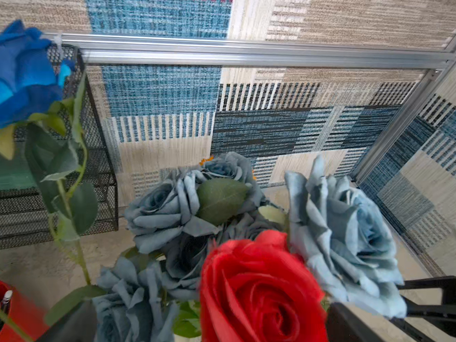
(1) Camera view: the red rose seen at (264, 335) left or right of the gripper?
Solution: Right
